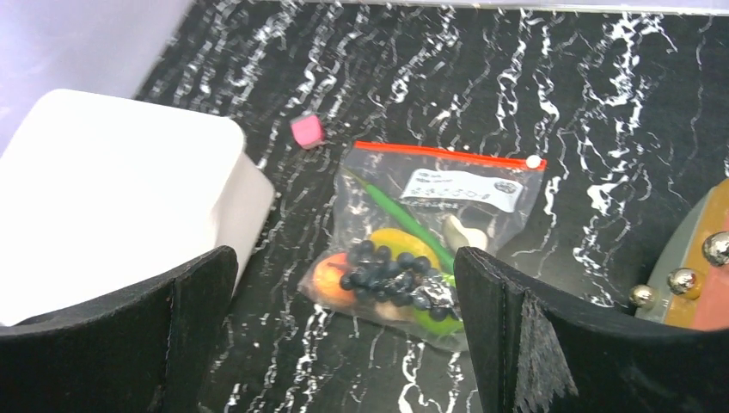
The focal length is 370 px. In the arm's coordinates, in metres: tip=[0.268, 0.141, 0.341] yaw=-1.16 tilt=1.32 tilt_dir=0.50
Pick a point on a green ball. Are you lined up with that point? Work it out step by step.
Green ball: pixel (444, 327)
Going straight down, the gripper lands at: (433, 330)
Error right in the image: about 0.012 m
Error up in the image: about 0.002 m
Image right, in the arm's axes = (cos(yaw), sin(yaw)) = (cos(-1.16), sin(-1.16)) = (0.399, -0.917)
Image up, in the arm's axes = (-sin(yaw), cos(yaw)) = (0.917, 0.399)
Move = error right * image right + error up * image up = 0.012 * (0.399, -0.917) + 0.002 * (0.917, 0.399) = (0.007, -0.010) m
New position = tip + move = (0.268, 0.141) + (0.007, -0.010) = (0.275, 0.131) m
Length of the move = sqrt(0.007^2 + (-0.010)^2) = 0.012 m
Lined up (within 0.02 m)? 0.012 < 0.02, so yes
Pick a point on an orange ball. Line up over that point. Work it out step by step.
Orange ball: pixel (333, 294)
Going straight down, the gripper lands at: (433, 330)
Error right in the image: about -0.112 m
Error up in the image: about 0.044 m
Image right, in the arm's axes = (cos(yaw), sin(yaw)) = (cos(-1.16), sin(-1.16)) = (0.399, -0.917)
Image up, in the arm's axes = (-sin(yaw), cos(yaw)) = (0.917, 0.399)
Move = error right * image right + error up * image up = -0.112 * (0.399, -0.917) + 0.044 * (0.917, 0.399) = (-0.004, 0.120) m
New position = tip + move = (0.268, 0.141) + (-0.004, 0.120) = (0.264, 0.261) m
Length of the move = sqrt((-0.004)^2 + 0.120^2) = 0.120 m
Lined up before moving (within 0.02 m)? 0.120 >= 0.02, so no
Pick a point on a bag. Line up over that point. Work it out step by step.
Bag: pixel (429, 201)
Going straight down, the gripper lands at: (433, 330)
Error right in the image: about 0.003 m
Error up in the image: about 0.170 m
Image right, in the arm's axes = (cos(yaw), sin(yaw)) = (cos(-1.16), sin(-1.16)) = (0.399, -0.917)
Image up, in the arm's axes = (-sin(yaw), cos(yaw)) = (0.917, 0.399)
Move = error right * image right + error up * image up = 0.003 * (0.399, -0.917) + 0.170 * (0.917, 0.399) = (0.157, 0.065) m
New position = tip + move = (0.268, 0.141) + (0.157, 0.065) = (0.425, 0.206) m
Length of the move = sqrt(0.157^2 + 0.065^2) = 0.170 m
Lined up before moving (within 0.02 m)? 0.170 >= 0.02, so no
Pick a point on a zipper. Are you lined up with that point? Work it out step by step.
Zipper: pixel (489, 161)
Going straight down, the gripper lands at: (433, 330)
Error right in the image: about 0.088 m
Error up in the image: about 0.216 m
Image right, in the arm's axes = (cos(yaw), sin(yaw)) = (cos(-1.16), sin(-1.16)) = (0.399, -0.917)
Image up, in the arm's axes = (-sin(yaw), cos(yaw)) = (0.917, 0.399)
Move = error right * image right + error up * image up = 0.088 * (0.399, -0.917) + 0.216 * (0.917, 0.399) = (0.233, 0.005) m
New position = tip + move = (0.268, 0.141) + (0.233, 0.005) = (0.501, 0.146) m
Length of the move = sqrt(0.233^2 + 0.005^2) = 0.233 m
Lined up (within 0.02 m)? 0.233 >= 0.02, so no
